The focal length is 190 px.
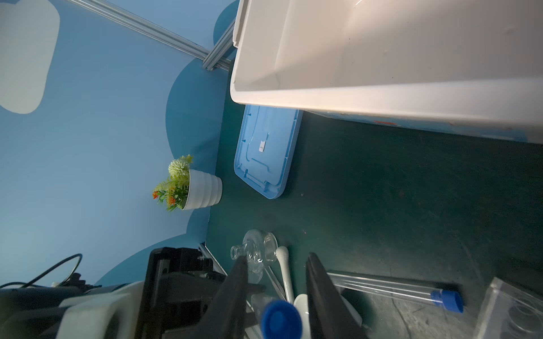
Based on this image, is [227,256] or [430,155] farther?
[227,256]

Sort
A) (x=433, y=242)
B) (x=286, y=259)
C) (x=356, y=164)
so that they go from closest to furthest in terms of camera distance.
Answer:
(x=433, y=242), (x=356, y=164), (x=286, y=259)

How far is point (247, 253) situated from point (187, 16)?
701mm

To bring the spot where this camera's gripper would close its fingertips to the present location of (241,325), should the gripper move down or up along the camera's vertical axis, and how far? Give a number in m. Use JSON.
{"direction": "down", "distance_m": 0.018}

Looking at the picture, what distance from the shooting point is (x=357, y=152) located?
0.930 ft

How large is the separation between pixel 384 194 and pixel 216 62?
0.754 m

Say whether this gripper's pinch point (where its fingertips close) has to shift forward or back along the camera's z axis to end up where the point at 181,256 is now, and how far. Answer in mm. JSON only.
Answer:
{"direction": "forward", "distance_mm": 89}

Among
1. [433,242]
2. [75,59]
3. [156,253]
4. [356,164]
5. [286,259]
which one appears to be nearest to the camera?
[156,253]

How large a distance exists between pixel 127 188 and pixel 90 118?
234mm

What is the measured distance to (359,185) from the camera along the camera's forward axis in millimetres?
275

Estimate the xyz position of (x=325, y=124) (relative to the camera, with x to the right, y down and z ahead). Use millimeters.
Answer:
(93, -52, 341)

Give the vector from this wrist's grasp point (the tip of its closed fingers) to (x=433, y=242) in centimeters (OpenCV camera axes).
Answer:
(16.9, 3.6, 10.6)

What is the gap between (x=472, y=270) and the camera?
0.175m

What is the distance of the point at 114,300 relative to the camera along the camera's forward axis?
104mm

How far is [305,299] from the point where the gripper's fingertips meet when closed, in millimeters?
267

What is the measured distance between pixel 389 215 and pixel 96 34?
0.898m

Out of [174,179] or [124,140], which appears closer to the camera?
[174,179]

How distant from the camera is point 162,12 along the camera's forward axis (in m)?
0.634

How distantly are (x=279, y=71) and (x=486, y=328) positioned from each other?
12.33 inches

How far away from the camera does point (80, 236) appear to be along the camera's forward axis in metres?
0.595

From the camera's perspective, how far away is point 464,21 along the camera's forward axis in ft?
0.656

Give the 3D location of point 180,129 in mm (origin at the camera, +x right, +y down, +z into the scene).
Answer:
(-362, -94, 744)

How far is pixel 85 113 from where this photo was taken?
59.1 cm

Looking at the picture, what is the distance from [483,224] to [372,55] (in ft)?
0.751

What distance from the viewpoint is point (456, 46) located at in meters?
0.203

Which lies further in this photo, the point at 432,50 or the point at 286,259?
the point at 286,259

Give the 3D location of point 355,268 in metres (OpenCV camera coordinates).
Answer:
(0.114, 0.147, 0.262)
